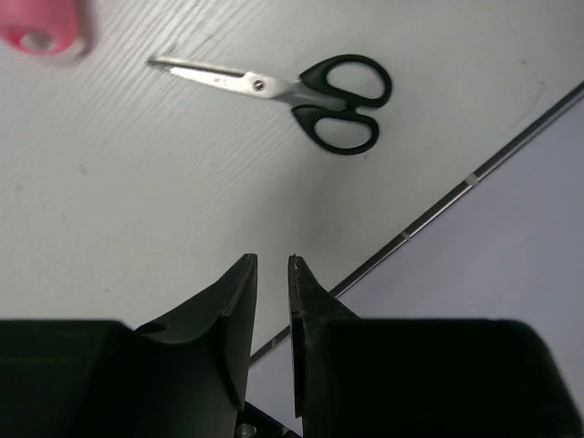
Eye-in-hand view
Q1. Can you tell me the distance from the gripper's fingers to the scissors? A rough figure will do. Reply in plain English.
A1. 13 cm in a straight line.

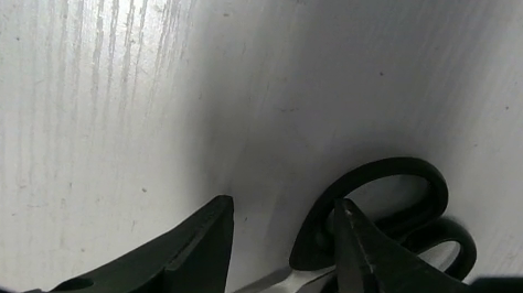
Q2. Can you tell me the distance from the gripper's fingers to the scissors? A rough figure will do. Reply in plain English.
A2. 5 cm in a straight line.

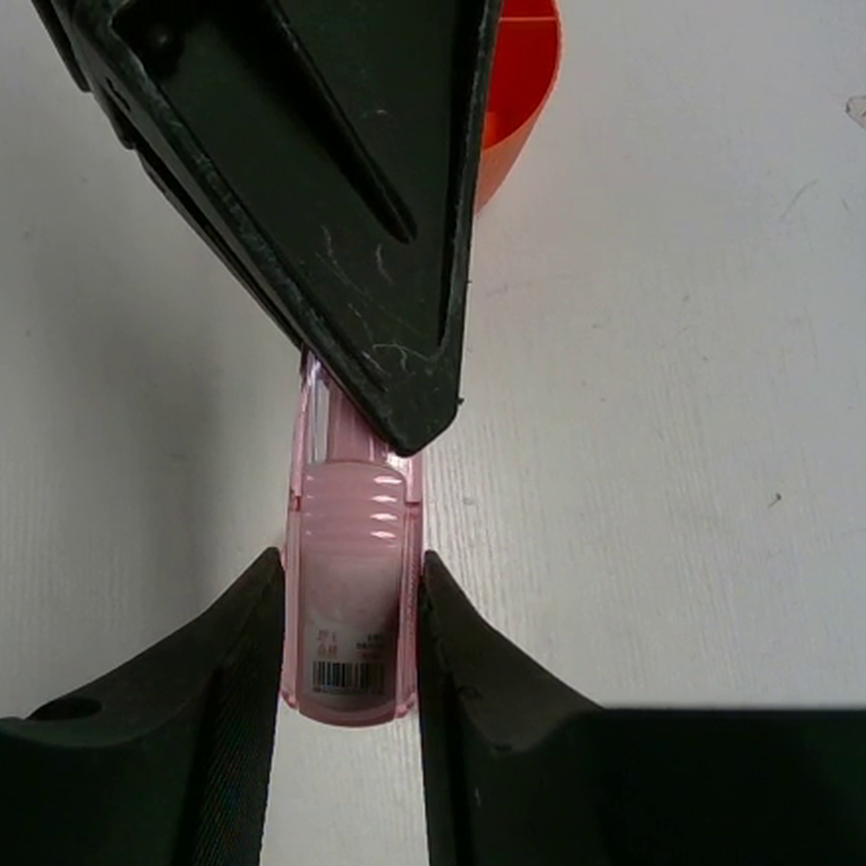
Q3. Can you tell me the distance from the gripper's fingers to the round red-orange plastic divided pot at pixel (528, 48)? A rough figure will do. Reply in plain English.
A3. 32 cm in a straight line.

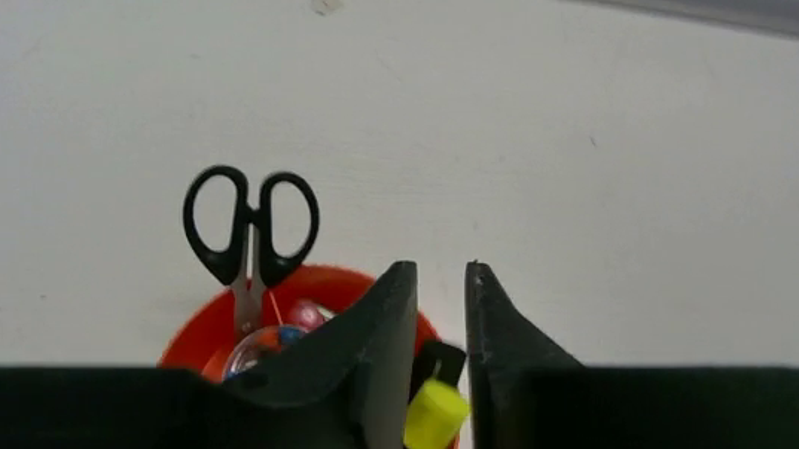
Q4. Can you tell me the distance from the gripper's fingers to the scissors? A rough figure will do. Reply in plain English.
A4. 17 cm in a straight line.

